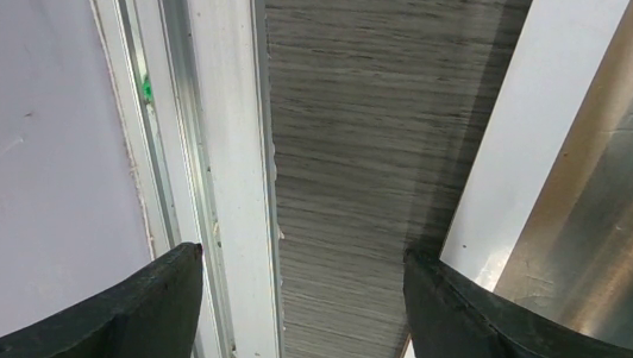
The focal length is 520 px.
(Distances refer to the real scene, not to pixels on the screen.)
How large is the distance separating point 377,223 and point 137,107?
0.393 feet

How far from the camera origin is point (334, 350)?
0.184 m

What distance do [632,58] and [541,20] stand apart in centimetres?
2.0

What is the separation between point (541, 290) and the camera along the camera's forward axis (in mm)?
139

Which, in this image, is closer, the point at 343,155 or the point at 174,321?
the point at 174,321

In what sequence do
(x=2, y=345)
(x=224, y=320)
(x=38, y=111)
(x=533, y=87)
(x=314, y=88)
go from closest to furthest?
(x=2, y=345) < (x=533, y=87) < (x=314, y=88) < (x=38, y=111) < (x=224, y=320)

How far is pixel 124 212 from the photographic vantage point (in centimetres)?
23.8

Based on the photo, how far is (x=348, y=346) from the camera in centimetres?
18.0

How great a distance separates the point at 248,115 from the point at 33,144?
0.082 metres

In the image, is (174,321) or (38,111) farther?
(38,111)

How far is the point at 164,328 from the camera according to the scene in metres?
0.109

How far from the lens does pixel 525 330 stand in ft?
0.272

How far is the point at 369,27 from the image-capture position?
0.390 ft

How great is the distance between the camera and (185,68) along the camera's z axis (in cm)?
16.1

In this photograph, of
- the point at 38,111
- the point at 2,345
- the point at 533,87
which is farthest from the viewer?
the point at 38,111

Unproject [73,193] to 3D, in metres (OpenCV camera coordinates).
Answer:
(-0.098, 0.006, 0.204)

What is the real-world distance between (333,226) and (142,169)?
11.5 cm

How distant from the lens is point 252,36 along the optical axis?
0.147 meters

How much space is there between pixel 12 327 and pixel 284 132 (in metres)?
0.133

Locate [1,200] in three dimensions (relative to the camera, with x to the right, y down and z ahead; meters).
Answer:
(-0.107, 0.007, 0.173)

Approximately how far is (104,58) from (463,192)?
15.2 cm

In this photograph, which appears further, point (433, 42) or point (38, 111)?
point (38, 111)

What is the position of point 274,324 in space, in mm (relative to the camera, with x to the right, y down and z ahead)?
(-18, 61, 215)
